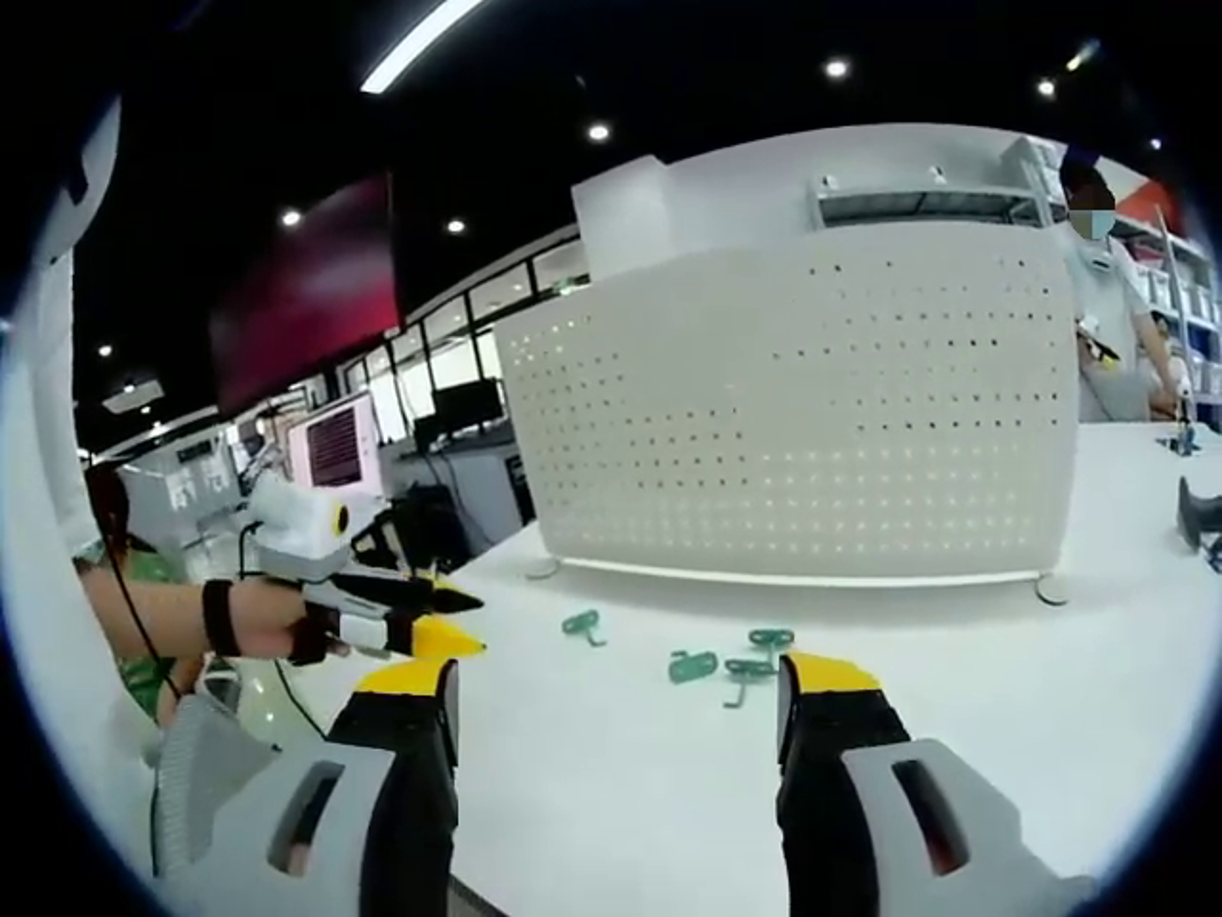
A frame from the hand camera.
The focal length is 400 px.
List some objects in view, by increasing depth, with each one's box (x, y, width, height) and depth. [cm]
green plastic hook: [724, 659, 51, 50], 31.1 cm
green plastic hook: [668, 651, 50, 33], 32.2 cm
green plastic hook: [748, 629, 46, 45], 33.1 cm
white pegboard: [496, 224, 581, 357], 33.5 cm
green plastic hook: [561, 609, 44, 39], 43.0 cm
computer monitor: [288, 392, 96, 105], 72.2 cm
computer monitor: [412, 415, 33, 38], 274.9 cm
computer monitor: [433, 380, 71, 54], 285.2 cm

